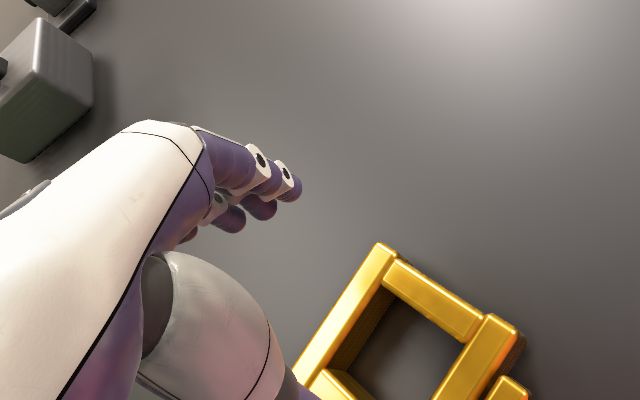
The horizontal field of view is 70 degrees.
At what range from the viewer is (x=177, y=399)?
0.330 feet

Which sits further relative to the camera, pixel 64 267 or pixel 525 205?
pixel 525 205

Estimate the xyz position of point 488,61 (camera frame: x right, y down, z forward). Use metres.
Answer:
(0.112, -0.092, 0.306)

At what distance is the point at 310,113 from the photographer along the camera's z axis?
374 mm

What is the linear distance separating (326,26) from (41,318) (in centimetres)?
38.0

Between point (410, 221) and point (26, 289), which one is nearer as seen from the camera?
point (26, 289)

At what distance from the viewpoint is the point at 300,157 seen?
36.1 centimetres

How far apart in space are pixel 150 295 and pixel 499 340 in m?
0.171

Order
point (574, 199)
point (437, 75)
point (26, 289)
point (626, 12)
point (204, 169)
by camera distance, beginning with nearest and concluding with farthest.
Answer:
point (26, 289), point (204, 169), point (574, 199), point (626, 12), point (437, 75)

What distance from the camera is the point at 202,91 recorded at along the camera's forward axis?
1.533 feet

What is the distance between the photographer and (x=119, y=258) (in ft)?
0.284

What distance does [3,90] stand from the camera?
0.538 metres

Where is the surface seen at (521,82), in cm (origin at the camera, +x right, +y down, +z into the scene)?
(12.6, -7.3, 28.7)

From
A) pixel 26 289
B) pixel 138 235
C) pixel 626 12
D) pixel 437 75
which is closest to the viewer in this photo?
pixel 26 289

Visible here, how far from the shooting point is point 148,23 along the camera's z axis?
59.1cm

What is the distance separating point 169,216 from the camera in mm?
107

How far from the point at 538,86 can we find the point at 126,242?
26.7 centimetres

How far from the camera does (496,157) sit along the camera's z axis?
10.90 inches

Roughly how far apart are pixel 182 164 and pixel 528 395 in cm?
17.0

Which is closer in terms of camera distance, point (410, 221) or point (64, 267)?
point (64, 267)

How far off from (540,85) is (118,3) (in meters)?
0.615

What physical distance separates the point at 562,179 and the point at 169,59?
43.7 cm

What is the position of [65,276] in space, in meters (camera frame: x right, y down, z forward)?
(-0.042, 0.013, 0.076)
